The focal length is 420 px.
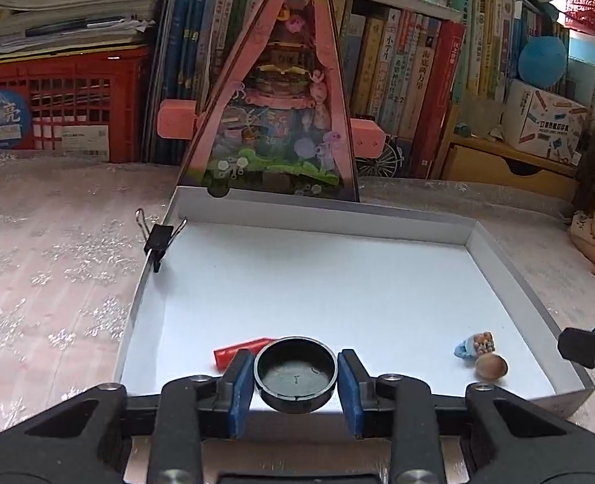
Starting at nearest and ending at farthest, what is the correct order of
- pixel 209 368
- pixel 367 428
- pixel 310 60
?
pixel 367 428 < pixel 209 368 < pixel 310 60

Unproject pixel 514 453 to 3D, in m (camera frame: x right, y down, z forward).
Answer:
(0.039, 0.038, 0.060)

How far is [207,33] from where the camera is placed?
1.321ft

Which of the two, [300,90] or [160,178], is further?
[160,178]

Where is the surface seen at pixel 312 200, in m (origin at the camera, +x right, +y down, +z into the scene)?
(0.014, -0.038, 0.379)

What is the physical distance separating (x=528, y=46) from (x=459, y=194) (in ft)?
0.82

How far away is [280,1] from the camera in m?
0.30

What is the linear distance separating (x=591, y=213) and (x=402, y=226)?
0.34 metres

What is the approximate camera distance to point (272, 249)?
0.35 metres

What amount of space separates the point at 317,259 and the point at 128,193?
19.8 centimetres

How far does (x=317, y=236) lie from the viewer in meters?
0.38

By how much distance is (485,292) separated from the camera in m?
0.35

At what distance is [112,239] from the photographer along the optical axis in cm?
32.4

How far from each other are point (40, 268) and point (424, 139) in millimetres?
456

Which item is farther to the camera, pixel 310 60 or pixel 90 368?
pixel 310 60

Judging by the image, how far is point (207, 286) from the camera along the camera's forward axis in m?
0.30

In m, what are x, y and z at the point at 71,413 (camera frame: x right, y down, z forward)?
(-0.051, 0.038, 0.079)

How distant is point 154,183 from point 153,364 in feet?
0.79

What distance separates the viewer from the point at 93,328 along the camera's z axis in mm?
241

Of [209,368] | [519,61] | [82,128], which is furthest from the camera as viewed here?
[519,61]

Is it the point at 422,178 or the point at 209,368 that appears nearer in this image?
the point at 209,368

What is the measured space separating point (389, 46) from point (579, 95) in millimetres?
330

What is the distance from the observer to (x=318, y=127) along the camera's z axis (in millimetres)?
380
